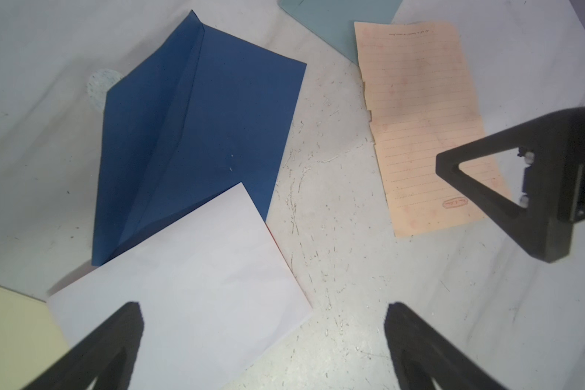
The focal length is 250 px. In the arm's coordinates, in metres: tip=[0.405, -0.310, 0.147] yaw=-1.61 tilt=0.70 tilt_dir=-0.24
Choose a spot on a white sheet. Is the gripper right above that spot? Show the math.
White sheet: at (187, 284)
Spot straight below the gripper: (243, 271)
Error right in the picture ~ -0.046 m
Error up in the picture ~ -0.008 m
Picture right, in the arm's axes = (cos(yaw), sin(yaw)) = (cos(-1.61), sin(-1.61)) = (-0.039, -0.999)
Picture up, in the arm's axes = (-sin(yaw), cos(yaw)) = (0.999, -0.039)
Move = error right * picture right + error up * picture up = -0.046 * (-0.039, -0.999) + (-0.008) * (0.999, -0.039) = (-0.006, 0.046) m
New position = tip + move = (0.405, -0.310) + (-0.006, 0.046) = (0.399, -0.264) m
Distance to move = sqrt((-0.006)**2 + 0.046**2) = 0.046 m
Lined up (within 0.02 m)? 0.046 >= 0.02, so no
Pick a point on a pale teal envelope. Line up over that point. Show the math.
Pale teal envelope: at (344, 0)
Spot straight below the gripper: (243, 271)
Error right in the picture ~ 0.106 m
Error up in the picture ~ 0.266 m
Picture right, in the arm's axes = (cos(yaw), sin(yaw)) = (cos(-1.61), sin(-1.61)) = (-0.039, -0.999)
Picture up, in the arm's axes = (-sin(yaw), cos(yaw)) = (0.999, -0.039)
Move = error right * picture right + error up * picture up = 0.106 * (-0.039, -0.999) + 0.266 * (0.999, -0.039) = (0.262, -0.116) m
New position = tip + move = (0.405, -0.310) + (0.262, -0.116) = (0.667, -0.426) m
Distance to move = sqrt(0.262**2 + (-0.116)**2) = 0.287 m
Lined up before moving (within 0.02 m)? 0.287 >= 0.02, so no
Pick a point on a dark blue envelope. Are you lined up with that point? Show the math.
Dark blue envelope: at (198, 123)
Spot straight below the gripper: (243, 271)
Error right in the picture ~ -0.044 m
Error up in the picture ~ 0.121 m
Picture right, in the arm's axes = (cos(yaw), sin(yaw)) = (cos(-1.61), sin(-1.61)) = (-0.039, -0.999)
Picture up, in the arm's axes = (-sin(yaw), cos(yaw)) = (0.999, -0.039)
Move = error right * picture right + error up * picture up = -0.044 * (-0.039, -0.999) + 0.121 * (0.999, -0.039) = (0.123, 0.039) m
New position = tip + move = (0.405, -0.310) + (0.123, 0.039) = (0.528, -0.271) m
Distance to move = sqrt(0.123**2 + 0.039**2) = 0.129 m
Lined up (within 0.02 m)? 0.129 >= 0.02, so no
